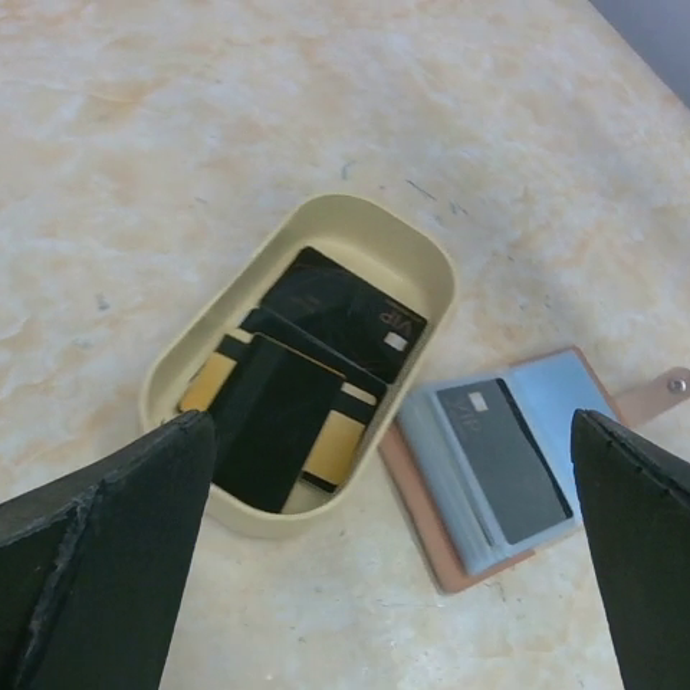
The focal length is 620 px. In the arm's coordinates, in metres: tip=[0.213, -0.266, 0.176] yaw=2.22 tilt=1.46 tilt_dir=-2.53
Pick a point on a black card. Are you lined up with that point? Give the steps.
Black card: pixel (322, 298)
Where the gripper would land, going straight down: (272, 580)
Gap right in the picture ≈ 0.009 m
Gap up in the picture ≈ 0.151 m
Picture right, in the arm's axes = (cos(yaw), sin(yaw)) = (cos(2.22), sin(2.22)) = (-0.605, 0.797)
Picture up, in the arm's axes = (-sin(yaw), cos(yaw)) = (-0.797, -0.605)
Move = gap right · picture right + gap up · picture up = 0.009 · (-0.605, 0.797) + 0.151 · (-0.797, -0.605) = (-0.126, -0.084) m
New position = tip + move = (0.213, -0.266) + (-0.126, -0.084) = (0.087, -0.350) m
Length of the move = √((-0.126)² + (-0.084)²) = 0.151 m
Lined up (within 0.02 m)? 0.151 ≥ 0.02, so no
